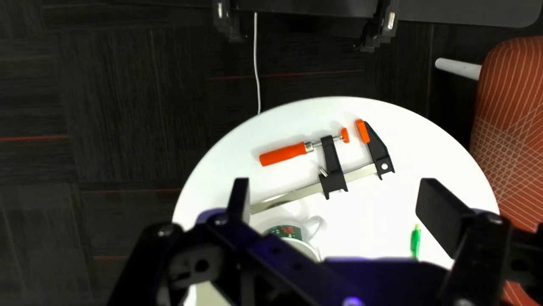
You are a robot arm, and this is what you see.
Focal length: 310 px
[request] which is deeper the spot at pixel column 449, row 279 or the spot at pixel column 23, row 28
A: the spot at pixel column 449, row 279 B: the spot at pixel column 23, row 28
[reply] B
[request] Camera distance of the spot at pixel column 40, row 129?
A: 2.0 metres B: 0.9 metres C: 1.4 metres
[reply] C
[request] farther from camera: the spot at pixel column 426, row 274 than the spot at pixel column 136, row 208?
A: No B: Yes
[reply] A
